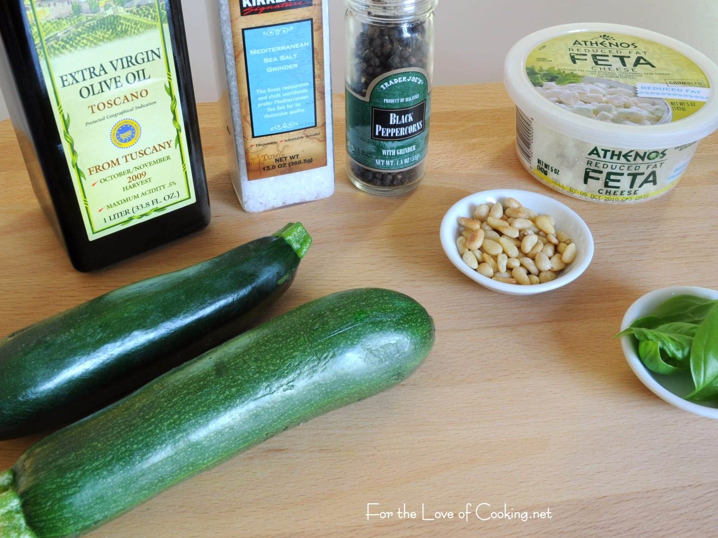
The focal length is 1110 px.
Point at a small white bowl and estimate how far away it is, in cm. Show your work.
Pixel: (536, 205)
Edges: (439, 227), (591, 247)
Size in pixels = √((591 − 439)² + (247 − 227)²) = 153 px
Physical size ≈ 7.4 cm
Distance = focal length × physical size ÷ size in pixels = 1110 × 7.4 ÷ 153 = 53.7 cm
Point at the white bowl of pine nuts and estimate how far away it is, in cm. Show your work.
Pixel: (516, 241)
Edges: (439, 229), (591, 254)
Size in pixels = √((591 − 439)² + (254 − 229)²) = 154 px
Physical size ≈ 7.4 cm
Distance = focal length × physical size ÷ size in pixels = 1110 × 7.4 ÷ 154 = 53.3 cm
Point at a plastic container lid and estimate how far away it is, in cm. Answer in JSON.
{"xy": [622, 69], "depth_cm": 59.7}
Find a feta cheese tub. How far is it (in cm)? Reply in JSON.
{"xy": [610, 109], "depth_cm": 56.2}
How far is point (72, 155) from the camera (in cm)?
48.5
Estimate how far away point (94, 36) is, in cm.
46.3
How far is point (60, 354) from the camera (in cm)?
44.9
